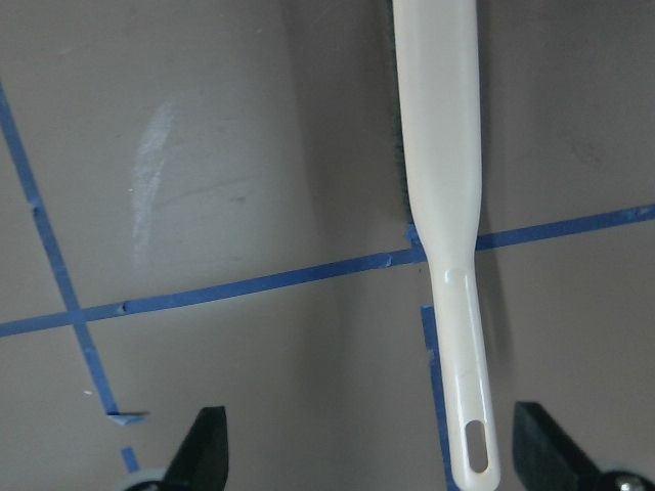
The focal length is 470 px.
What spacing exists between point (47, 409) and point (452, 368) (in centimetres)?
30.3

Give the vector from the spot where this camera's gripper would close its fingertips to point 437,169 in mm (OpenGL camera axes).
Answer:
(41, 97, -77)

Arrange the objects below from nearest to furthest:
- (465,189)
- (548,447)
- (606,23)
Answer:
1. (548,447)
2. (465,189)
3. (606,23)

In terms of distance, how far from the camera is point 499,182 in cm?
29.7

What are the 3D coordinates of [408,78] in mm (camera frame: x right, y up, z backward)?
(38, 82, -229)

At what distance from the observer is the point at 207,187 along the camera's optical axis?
30.3 centimetres

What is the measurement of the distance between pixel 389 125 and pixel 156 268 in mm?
180

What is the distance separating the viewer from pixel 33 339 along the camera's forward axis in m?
0.339

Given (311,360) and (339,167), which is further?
(311,360)

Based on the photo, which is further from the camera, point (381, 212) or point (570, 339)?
point (570, 339)

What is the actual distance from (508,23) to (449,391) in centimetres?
20.9

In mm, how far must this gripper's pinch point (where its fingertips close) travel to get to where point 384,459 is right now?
226

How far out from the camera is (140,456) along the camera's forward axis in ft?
1.196

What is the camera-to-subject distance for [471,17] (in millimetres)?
224

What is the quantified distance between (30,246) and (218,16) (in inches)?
7.70

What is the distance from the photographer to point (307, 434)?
0.355 m

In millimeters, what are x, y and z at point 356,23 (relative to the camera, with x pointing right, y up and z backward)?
(15, 129, -272)

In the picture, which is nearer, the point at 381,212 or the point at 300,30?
the point at 300,30

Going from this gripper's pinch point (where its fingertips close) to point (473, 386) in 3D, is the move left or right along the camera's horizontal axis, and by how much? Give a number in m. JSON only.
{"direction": "right", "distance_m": 0.062}

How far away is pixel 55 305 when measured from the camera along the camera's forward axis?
331mm

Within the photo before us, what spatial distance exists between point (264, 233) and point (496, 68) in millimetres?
173

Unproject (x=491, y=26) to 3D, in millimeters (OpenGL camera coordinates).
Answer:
(92, 127, -271)

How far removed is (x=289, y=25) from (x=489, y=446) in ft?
0.848

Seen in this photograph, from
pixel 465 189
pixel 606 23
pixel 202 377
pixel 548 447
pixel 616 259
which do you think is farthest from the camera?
pixel 202 377

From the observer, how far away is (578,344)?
0.327m

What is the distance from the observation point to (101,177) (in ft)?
0.994

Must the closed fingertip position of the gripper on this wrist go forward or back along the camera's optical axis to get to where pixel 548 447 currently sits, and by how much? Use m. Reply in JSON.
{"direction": "back", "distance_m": 0.038}
